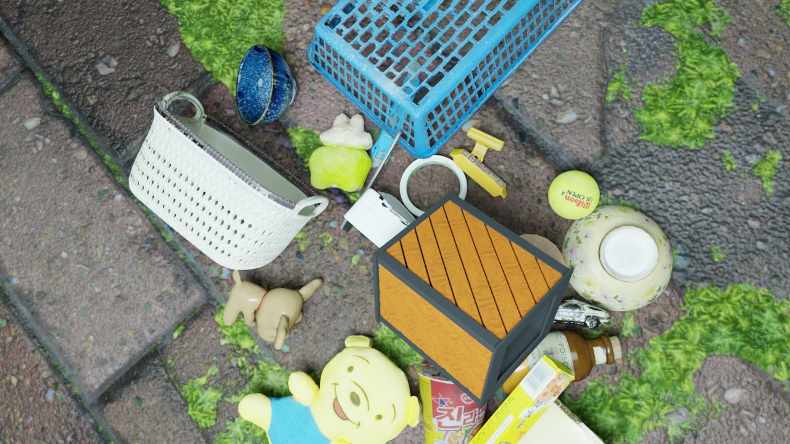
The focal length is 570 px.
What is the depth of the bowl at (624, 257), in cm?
74.0
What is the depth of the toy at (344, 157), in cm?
81.7
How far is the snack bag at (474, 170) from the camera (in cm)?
79.2
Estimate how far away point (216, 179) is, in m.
0.693
